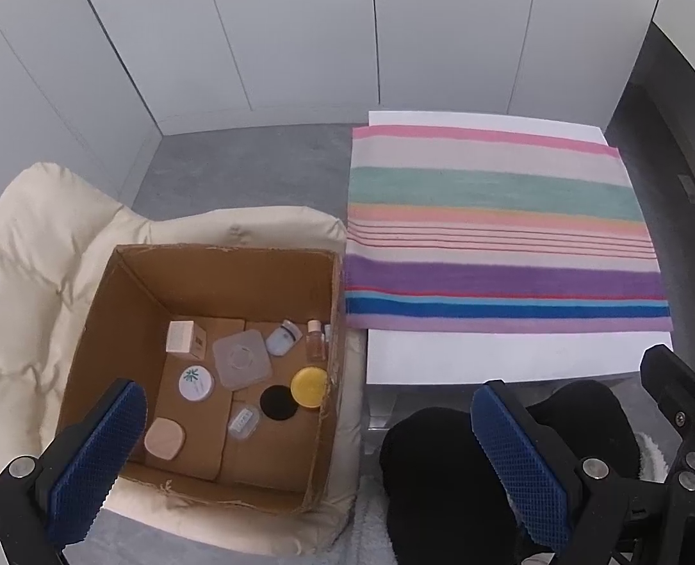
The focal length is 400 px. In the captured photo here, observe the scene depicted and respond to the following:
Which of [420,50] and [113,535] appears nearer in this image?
[113,535]

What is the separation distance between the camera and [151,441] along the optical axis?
49.9cm

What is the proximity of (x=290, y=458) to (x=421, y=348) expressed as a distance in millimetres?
236

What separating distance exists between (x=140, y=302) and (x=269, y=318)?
0.629 ft

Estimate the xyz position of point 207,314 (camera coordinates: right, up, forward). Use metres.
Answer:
(-0.214, -0.051, 0.580)

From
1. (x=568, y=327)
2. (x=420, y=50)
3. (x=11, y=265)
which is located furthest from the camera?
(x=420, y=50)

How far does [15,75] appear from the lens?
0.643 m

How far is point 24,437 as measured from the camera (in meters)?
0.366

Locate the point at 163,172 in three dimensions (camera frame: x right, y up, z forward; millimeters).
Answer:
(-682, 410, 1320)

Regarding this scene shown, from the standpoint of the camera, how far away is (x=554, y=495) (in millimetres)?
69

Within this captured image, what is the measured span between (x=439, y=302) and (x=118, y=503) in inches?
20.68

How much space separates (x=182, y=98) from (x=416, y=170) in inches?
40.40

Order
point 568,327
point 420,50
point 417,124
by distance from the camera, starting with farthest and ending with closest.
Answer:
point 420,50 → point 417,124 → point 568,327

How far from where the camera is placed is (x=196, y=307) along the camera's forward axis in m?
0.561

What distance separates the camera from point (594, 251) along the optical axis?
590mm

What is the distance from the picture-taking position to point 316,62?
110.7 cm

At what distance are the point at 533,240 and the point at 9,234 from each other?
81.4 cm

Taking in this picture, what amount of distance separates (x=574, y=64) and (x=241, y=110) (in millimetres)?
1183

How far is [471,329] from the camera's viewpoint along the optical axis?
553mm

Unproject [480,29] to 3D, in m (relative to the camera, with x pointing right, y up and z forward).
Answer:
(0.415, 0.741, 0.956)

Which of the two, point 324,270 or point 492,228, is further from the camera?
point 492,228

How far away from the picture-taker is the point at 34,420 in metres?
0.395
